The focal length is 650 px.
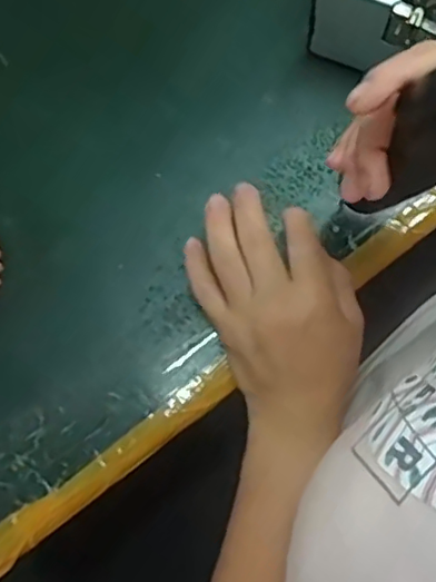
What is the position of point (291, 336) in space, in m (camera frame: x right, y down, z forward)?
(0.042, 0.024, 0.359)

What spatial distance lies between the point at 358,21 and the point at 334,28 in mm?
22

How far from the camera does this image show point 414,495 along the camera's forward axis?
0.257 metres

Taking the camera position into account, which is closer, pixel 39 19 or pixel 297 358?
pixel 297 358

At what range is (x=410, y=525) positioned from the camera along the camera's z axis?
251mm

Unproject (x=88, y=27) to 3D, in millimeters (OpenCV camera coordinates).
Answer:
(-90, -186, 452)

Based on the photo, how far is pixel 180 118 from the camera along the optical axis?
17.21 inches

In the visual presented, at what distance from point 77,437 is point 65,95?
22.4 cm

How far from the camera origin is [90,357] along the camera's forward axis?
40.4 centimetres

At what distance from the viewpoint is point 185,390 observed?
1.286 feet

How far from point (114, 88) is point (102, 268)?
127 mm

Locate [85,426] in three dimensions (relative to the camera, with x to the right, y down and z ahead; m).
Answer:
(-0.076, 0.078, 0.396)

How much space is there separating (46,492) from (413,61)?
0.304m

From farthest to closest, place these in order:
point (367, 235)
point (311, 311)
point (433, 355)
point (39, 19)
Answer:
point (39, 19), point (367, 235), point (311, 311), point (433, 355)

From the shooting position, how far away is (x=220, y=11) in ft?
1.467

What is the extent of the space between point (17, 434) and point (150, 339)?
9.3 centimetres

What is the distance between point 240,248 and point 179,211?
7.6 cm

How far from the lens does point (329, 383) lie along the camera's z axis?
37.0cm

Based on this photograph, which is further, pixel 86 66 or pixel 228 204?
pixel 86 66

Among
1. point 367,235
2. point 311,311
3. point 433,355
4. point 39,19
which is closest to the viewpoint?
point 433,355

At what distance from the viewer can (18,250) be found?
16.22 inches

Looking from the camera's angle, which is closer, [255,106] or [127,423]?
[127,423]

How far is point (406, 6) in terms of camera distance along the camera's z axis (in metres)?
0.356
